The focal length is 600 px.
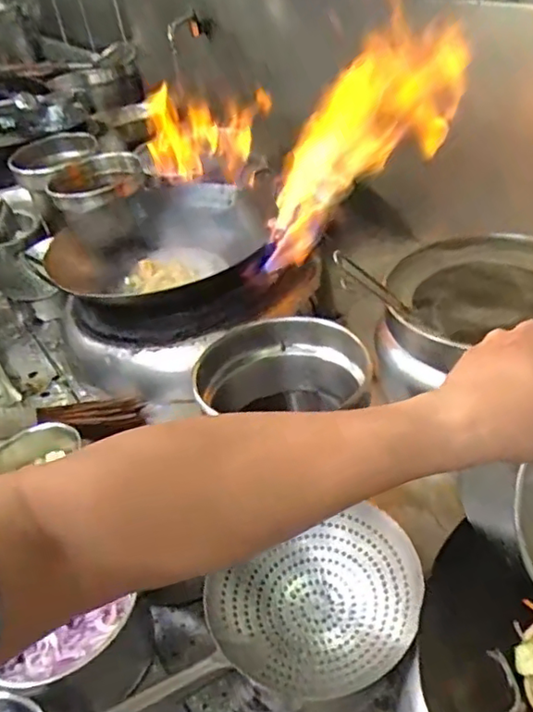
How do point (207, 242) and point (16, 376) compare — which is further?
point (207, 242)

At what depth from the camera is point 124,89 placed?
5.464 feet

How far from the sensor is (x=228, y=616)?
62.1cm

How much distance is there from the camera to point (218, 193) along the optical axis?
109.5cm

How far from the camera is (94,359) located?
1005 mm

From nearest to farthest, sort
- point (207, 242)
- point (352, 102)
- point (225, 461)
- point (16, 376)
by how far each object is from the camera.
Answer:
point (225, 461) → point (352, 102) → point (16, 376) → point (207, 242)

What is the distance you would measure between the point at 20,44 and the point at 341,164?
50.16 inches

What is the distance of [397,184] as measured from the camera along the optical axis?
3.787 ft

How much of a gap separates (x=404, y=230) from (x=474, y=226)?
134 millimetres

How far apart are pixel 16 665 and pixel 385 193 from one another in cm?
98.3

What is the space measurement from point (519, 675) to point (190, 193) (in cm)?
91.0

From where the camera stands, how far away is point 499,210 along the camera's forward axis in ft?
3.78

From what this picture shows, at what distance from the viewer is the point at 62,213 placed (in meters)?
1.17

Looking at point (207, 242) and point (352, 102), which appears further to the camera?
point (207, 242)

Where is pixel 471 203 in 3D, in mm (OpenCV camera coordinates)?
(391, -289, 1154)

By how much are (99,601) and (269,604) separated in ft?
1.33

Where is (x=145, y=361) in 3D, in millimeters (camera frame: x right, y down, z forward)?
(-194, 10, 964)

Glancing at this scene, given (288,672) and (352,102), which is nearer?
(288,672)

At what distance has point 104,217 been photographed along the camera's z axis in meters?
1.13

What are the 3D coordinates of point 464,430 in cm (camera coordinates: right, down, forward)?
(10.7, 4.1, 31.8)

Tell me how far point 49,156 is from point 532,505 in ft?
3.73

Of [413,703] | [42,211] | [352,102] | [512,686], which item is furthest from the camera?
[42,211]

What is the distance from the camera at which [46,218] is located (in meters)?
1.26
